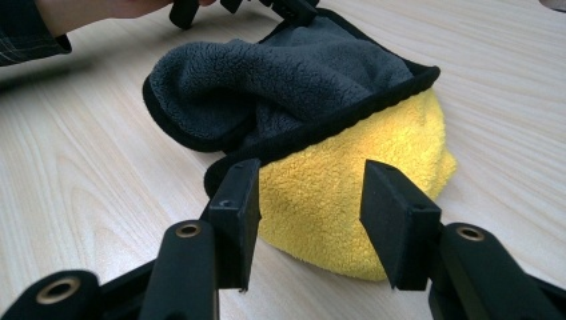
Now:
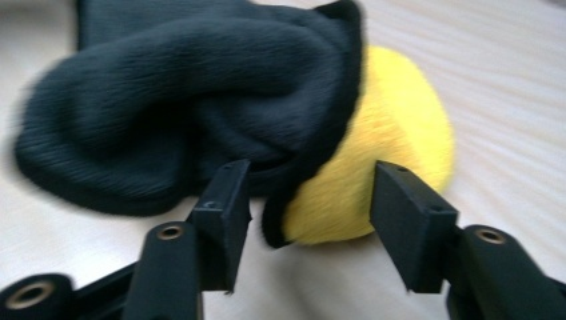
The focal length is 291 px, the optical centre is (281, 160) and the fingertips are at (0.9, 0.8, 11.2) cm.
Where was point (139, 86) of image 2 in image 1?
[212, 74]
